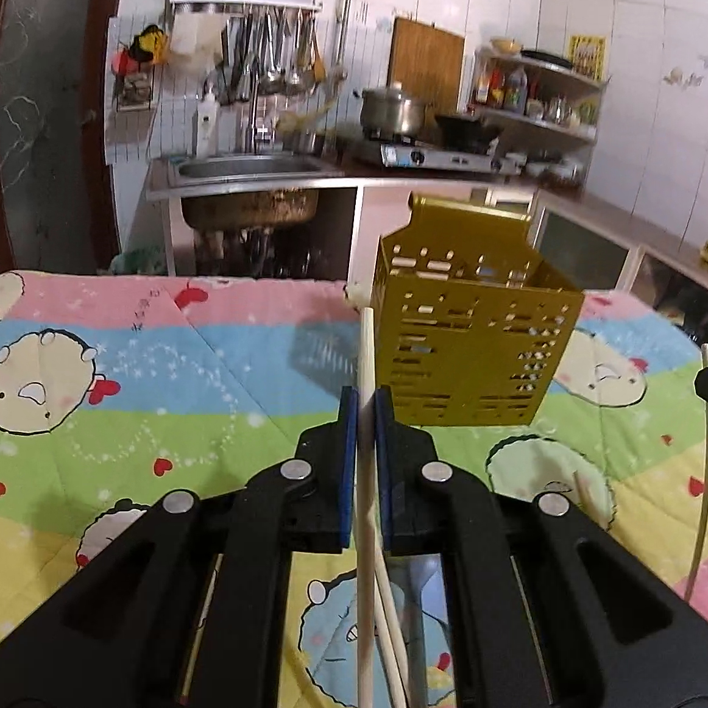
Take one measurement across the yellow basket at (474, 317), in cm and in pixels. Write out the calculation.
Real size ≈ 18.1 cm
Opposite edges: (453, 425), (492, 207)
Size in the image = √((492 - 453)² + (425 - 207)²) = 221 px
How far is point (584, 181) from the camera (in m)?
1.80
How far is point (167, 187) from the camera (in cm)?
83.7
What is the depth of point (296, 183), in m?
0.99
